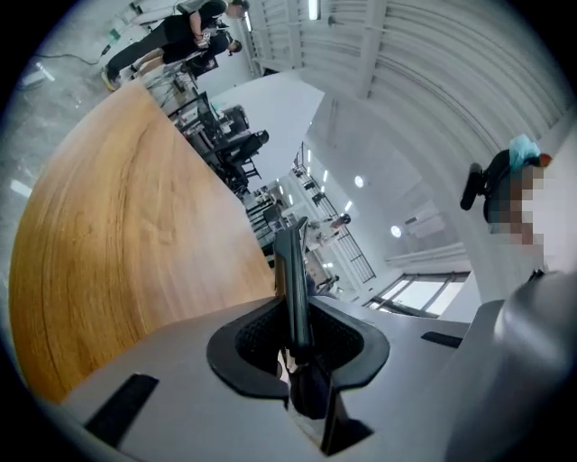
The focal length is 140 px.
Of the surface at (367, 237) and the surface at (219, 236), nearest the camera position is the surface at (219, 236).
The distance from the camera to the surface at (369, 234) is 644 cm.
The 3D distance between the surface at (177, 274) and the surface at (219, 236) comes to 26 cm.
Depth-wise, the surface at (306, 118) exceeds the surface at (177, 274) by 326 cm.
